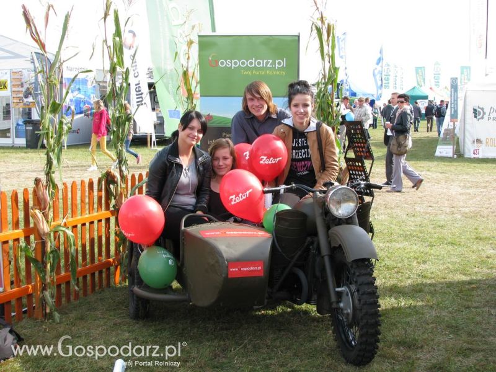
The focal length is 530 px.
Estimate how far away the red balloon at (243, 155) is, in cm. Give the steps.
Edge pixels: (242, 143), (242, 169)
Real size ≈ 23.9 cm
Size in pixels = 169 - 143 = 26 px
Depth = focal length × real size / size in pixels = 530 × 23.9 / 26 = 487.2 cm
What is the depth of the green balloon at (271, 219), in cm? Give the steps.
Edge pixels: (286, 204), (265, 230)
Real size ≈ 25.4 cm
Size in pixels = √((286 - 265)² + (230 - 204)²) = 33 px
Depth = focal length × real size / size in pixels = 530 × 25.4 / 33 = 407.9 cm
